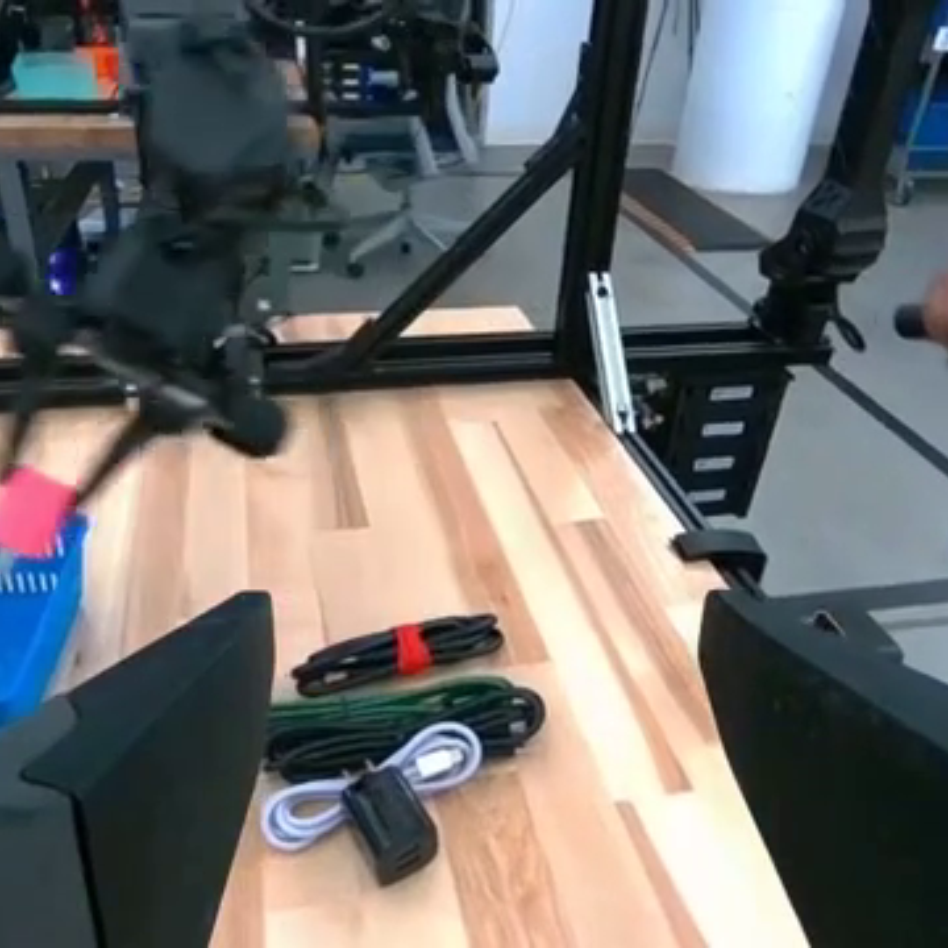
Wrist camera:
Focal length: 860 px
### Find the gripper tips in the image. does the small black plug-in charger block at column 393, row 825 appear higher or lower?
lower

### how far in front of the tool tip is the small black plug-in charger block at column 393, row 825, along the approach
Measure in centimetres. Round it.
21 centimetres

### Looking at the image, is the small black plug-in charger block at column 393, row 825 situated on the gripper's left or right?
left

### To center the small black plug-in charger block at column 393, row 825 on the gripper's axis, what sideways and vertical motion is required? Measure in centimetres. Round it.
left by 2 centimetres, down by 22 centimetres

